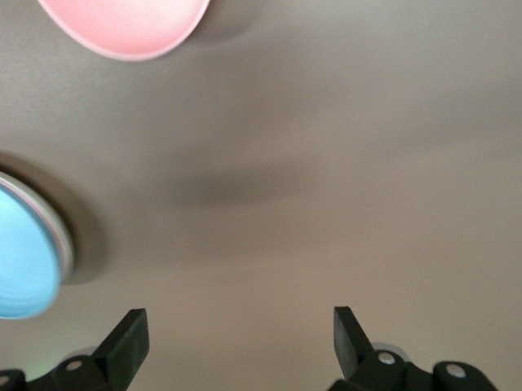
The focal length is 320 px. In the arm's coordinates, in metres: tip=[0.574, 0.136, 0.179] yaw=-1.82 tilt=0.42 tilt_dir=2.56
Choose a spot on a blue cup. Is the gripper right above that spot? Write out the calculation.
Blue cup: pixel (25, 261)
Spot straight below the gripper: (275, 167)
Gap right in the image ≈ -0.305 m
Gap up in the image ≈ -0.126 m
Image right, in the arm's axes = (cos(yaw), sin(yaw)) = (cos(-1.82), sin(-1.82)) = (-0.247, -0.969)
Image up, in the arm's axes = (-sin(yaw), cos(yaw)) = (0.969, -0.247)
Move = gap right · image right + gap up · image up = -0.305 · (-0.247, -0.969) + (-0.126) · (0.969, -0.247) = (-0.047, 0.327) m
Goal = tip + move = (0.574, 0.136) + (-0.047, 0.327) = (0.527, 0.463) m
Length of the move = √((-0.047)² + 0.327²) = 0.330 m
Lined up (within 0.02 m)? 0.330 ≥ 0.02, so no
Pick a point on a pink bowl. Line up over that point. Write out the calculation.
Pink bowl: pixel (122, 25)
Spot straight below the gripper: (275, 167)
Gap right in the image ≈ -0.123 m
Gap up in the image ≈ 0.130 m
Image right, in the arm's axes = (cos(yaw), sin(yaw)) = (cos(-1.82), sin(-1.82)) = (-0.247, -0.969)
Image up, in the arm's axes = (-sin(yaw), cos(yaw)) = (0.969, -0.247)
Move = gap right · image right + gap up · image up = -0.123 · (-0.247, -0.969) + 0.130 · (0.969, -0.247) = (0.156, 0.087) m
Goal = tip + move = (0.574, 0.136) + (0.156, 0.087) = (0.730, 0.223) m
Length of the move = √(0.156² + 0.087²) = 0.179 m
Lined up before moving (within 0.02 m)? 0.179 ≥ 0.02, so no
